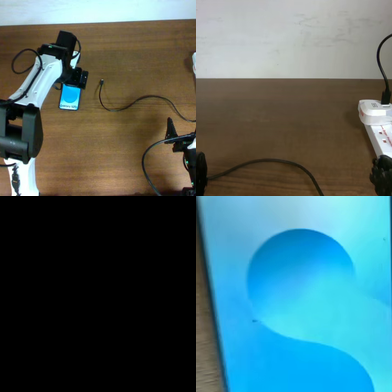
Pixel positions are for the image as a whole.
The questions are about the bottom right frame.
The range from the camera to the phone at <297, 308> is 14.7 centimeters.
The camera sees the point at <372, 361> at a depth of 15.1 centimeters.
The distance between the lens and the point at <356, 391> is 15.6 centimeters.
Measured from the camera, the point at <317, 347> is 15.1 centimeters away.
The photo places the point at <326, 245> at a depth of 13.9 centimeters.
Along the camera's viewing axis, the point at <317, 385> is 15.6 centimeters out.
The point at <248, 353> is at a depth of 15.4 centimeters.
